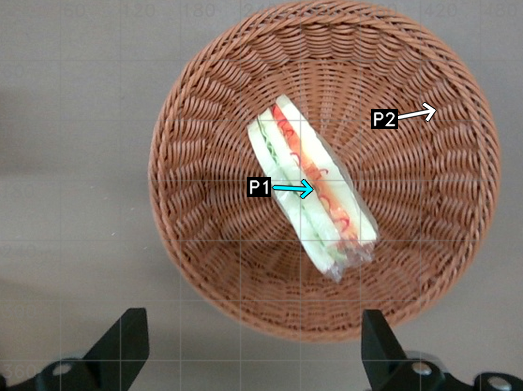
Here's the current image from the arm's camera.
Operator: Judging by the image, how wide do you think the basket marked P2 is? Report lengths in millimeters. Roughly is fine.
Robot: 288
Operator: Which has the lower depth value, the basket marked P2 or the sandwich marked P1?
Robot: sandwich
